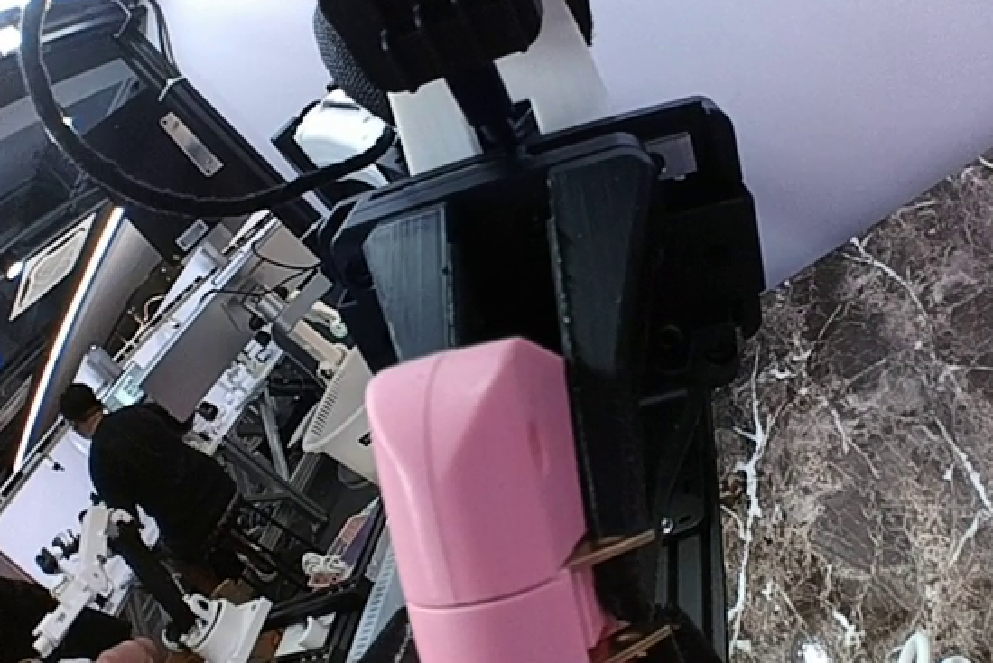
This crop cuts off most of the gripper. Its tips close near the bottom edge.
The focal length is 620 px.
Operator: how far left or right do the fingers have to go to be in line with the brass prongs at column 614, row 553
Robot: For the brass prongs at column 614, row 553: 0.9 cm right.
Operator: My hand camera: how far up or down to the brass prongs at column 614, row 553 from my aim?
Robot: Approximately 2.9 cm up.
